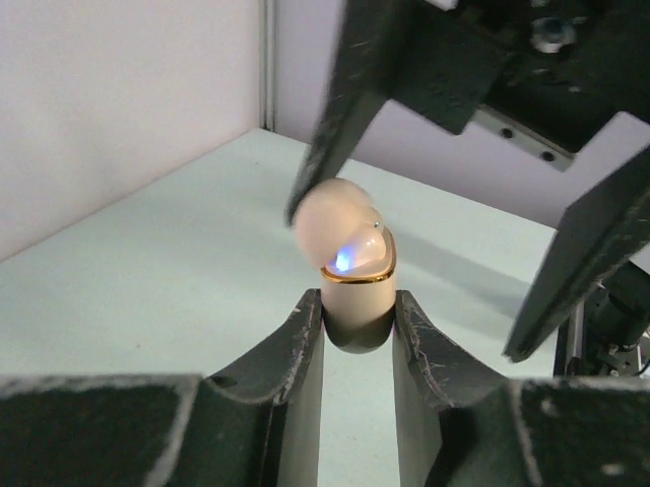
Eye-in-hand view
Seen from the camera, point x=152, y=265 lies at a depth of 63.2 centimeters.
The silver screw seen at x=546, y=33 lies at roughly 14.3 centimeters from the camera.
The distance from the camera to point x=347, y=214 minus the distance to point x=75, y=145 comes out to -53.5 centimeters.
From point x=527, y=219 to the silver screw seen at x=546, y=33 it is 73.5 centimeters.
